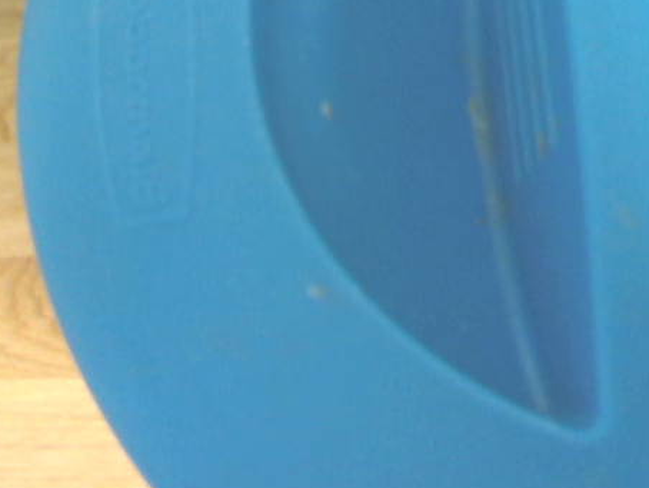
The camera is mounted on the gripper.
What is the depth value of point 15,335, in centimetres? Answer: approx. 34.4 cm
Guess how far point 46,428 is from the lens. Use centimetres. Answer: approx. 33.5 cm
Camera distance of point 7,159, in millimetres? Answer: approx. 362 mm
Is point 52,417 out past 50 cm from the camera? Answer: no
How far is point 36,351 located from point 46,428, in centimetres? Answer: approx. 3.0 cm
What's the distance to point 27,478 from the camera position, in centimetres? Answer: approx. 33.0 cm
